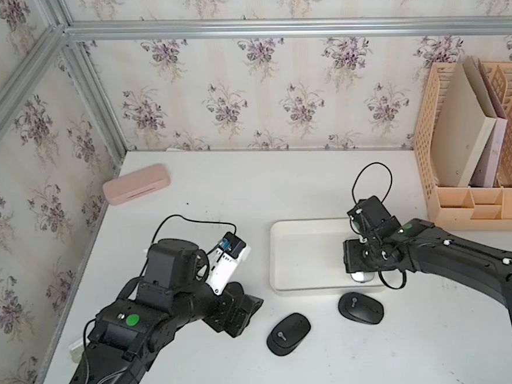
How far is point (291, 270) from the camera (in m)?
0.980
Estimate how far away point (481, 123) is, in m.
0.878
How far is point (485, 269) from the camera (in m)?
0.543
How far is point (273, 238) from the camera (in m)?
1.019
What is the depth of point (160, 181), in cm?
112.5
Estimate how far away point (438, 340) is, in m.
0.882
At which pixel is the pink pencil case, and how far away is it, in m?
(127, 186), 1.115 m
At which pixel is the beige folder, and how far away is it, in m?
(464, 116), 1.003 m
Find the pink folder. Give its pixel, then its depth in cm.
(486, 174), 100.3 cm
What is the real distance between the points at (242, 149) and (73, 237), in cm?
49.8
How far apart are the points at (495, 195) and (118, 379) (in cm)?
89.6
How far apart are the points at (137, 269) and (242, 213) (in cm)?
52.1
